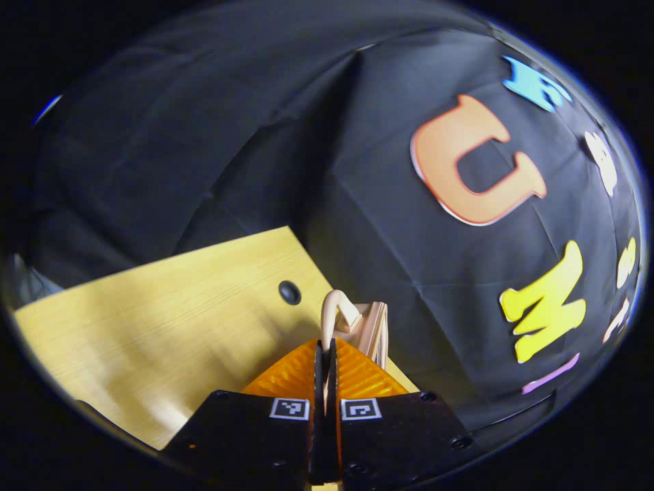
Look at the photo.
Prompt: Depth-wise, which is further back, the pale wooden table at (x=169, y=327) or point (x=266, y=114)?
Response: point (x=266, y=114)

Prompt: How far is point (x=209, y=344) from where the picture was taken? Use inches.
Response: 7.7 in

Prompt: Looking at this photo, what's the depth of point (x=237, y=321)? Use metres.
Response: 0.249 m

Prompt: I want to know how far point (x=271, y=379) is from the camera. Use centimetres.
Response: 8.3 cm

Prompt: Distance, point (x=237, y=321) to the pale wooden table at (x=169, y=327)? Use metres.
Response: 0.096 m

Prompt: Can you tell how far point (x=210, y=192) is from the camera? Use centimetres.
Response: 51.2 cm

